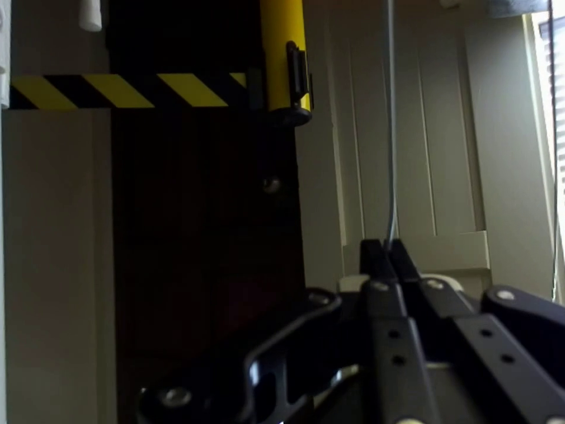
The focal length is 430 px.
Is pixel <519, 275> less than 0.43 meters out from the lens? -> no
Pixel <93, 281> is how far from pixel <343, 42>? Tell me briefly. -> It comes to 1.30 meters.
Pixel <343, 42> is how far from the camera? Tell me briefly. -> 1.13 meters from the camera.
Pixel <33, 278> and pixel <239, 320>: which of them is farther from the lens? Tell me briefly. -> The farther one is pixel <33, 278>.
From this vantage point, how far off is pixel <93, 281>? Tell me briefly. -> Somewhere near 1.73 meters.
What's the distance from my viewpoint to pixel <107, 398>? Tell me briefly. -> 1.63 meters or so.
What depth would a depth sensor at the camera report for pixel <448, 270>? Tell me briefly. -> 0.90 meters from the camera.
